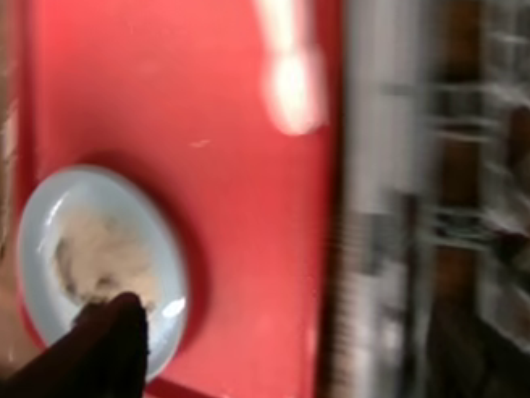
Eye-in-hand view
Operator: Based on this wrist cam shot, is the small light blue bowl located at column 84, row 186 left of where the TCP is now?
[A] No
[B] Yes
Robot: B
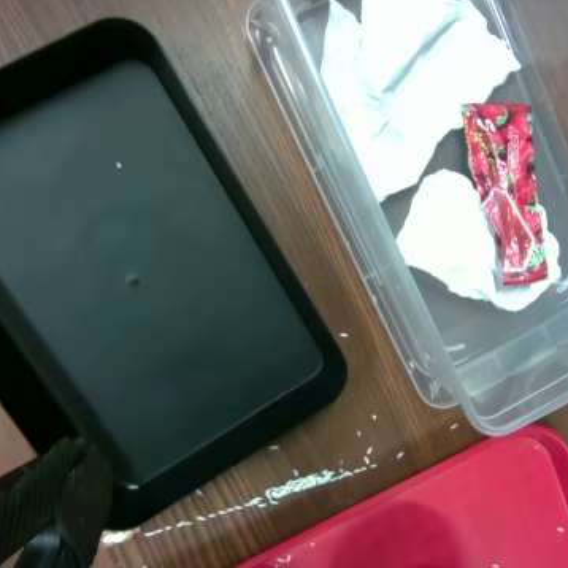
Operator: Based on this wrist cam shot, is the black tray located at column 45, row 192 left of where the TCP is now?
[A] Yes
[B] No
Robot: A
